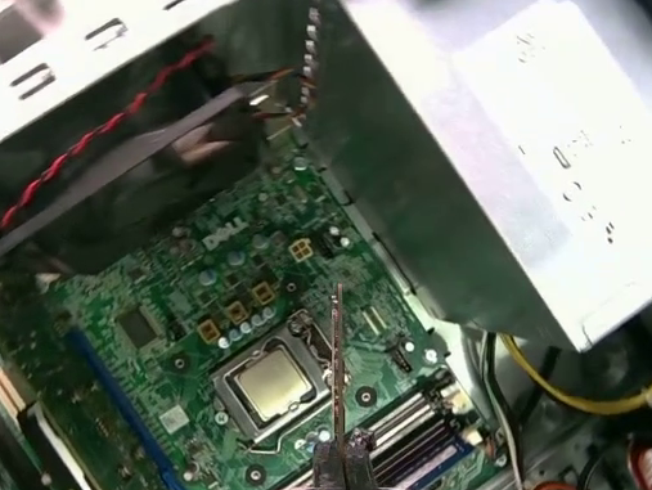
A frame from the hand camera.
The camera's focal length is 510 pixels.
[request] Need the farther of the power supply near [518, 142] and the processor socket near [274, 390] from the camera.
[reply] the processor socket
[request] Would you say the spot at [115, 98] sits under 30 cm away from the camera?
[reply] yes
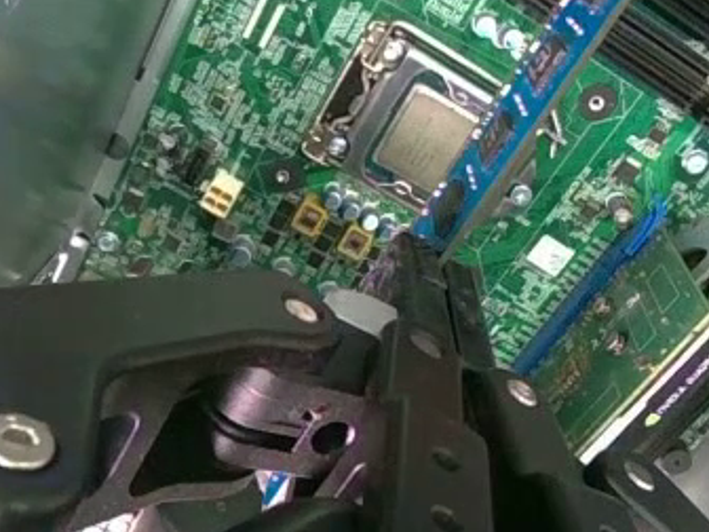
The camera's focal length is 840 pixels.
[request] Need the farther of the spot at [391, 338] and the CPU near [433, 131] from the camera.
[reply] the CPU near [433, 131]
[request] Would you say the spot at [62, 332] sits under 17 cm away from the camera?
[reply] yes
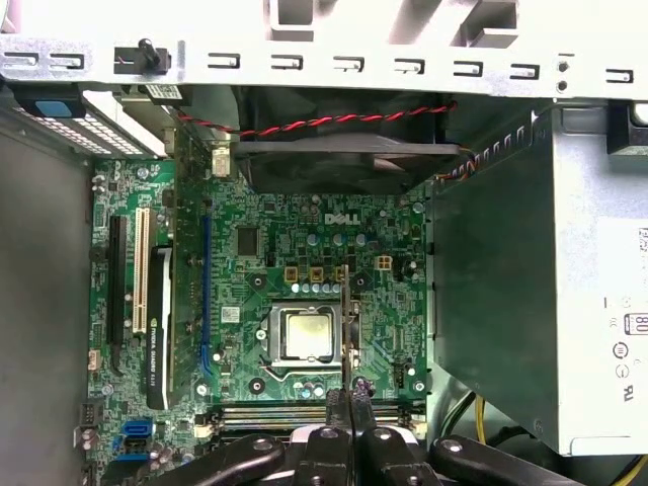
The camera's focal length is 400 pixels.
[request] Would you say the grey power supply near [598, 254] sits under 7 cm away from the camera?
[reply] no
